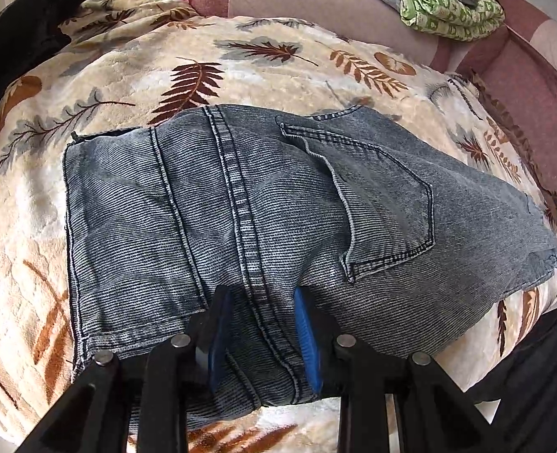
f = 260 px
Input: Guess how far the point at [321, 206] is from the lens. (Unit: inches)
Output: 4.9 in.
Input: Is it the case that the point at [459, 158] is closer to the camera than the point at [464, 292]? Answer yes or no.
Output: No.
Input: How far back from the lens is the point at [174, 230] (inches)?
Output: 4.5 in.
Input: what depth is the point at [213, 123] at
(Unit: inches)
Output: 5.3 in.
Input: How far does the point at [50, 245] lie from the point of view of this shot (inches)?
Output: 4.5 in.
